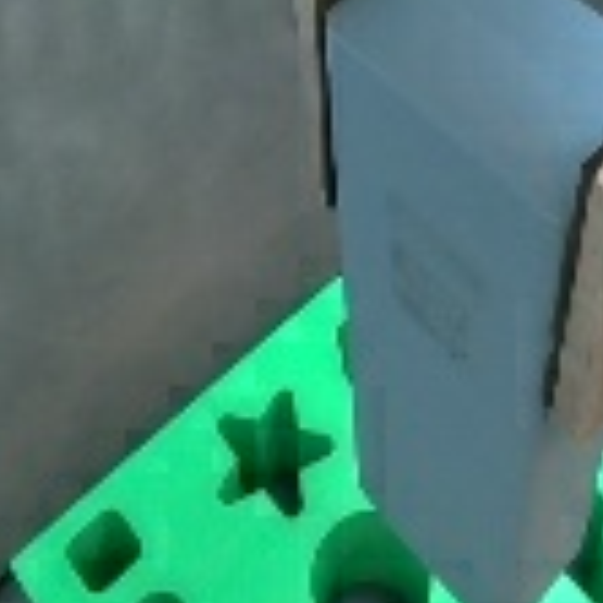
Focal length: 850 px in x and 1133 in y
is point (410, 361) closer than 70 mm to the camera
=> no
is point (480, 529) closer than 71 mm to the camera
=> no
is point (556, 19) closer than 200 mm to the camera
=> yes
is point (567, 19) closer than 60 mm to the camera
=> no
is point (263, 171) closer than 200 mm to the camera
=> no
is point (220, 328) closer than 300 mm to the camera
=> no
